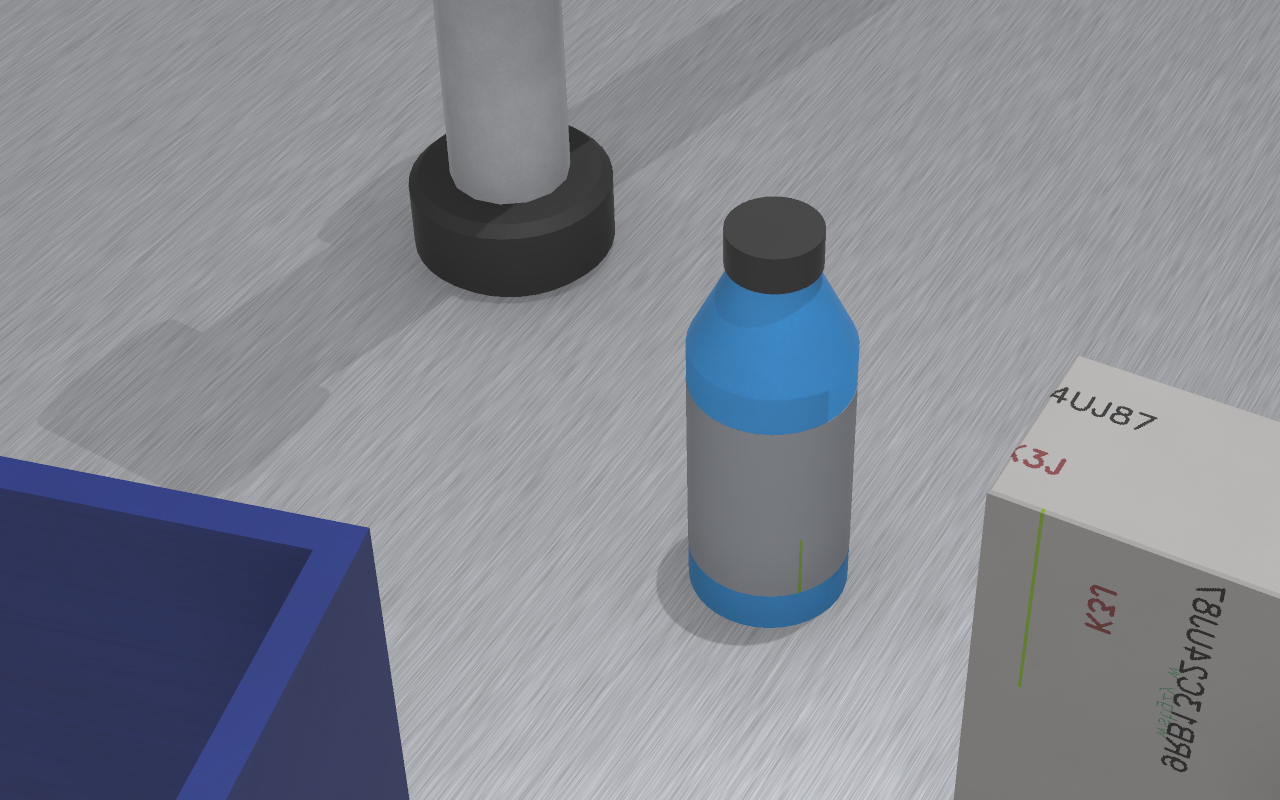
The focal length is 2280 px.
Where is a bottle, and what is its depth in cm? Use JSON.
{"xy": [771, 423], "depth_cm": 68.0}
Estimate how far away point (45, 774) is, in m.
0.548
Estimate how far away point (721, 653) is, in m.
0.733
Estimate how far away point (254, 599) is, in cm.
48.0
